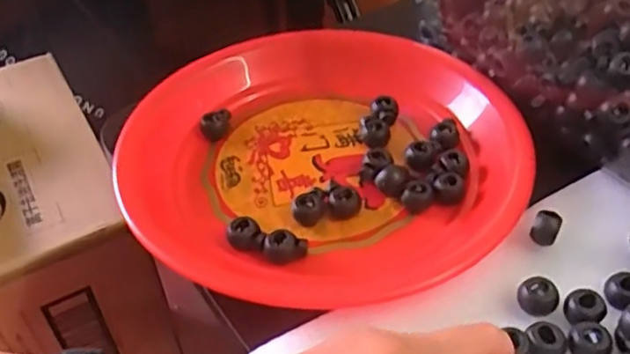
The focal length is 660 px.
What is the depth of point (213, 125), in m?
0.412
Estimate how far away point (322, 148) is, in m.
0.372
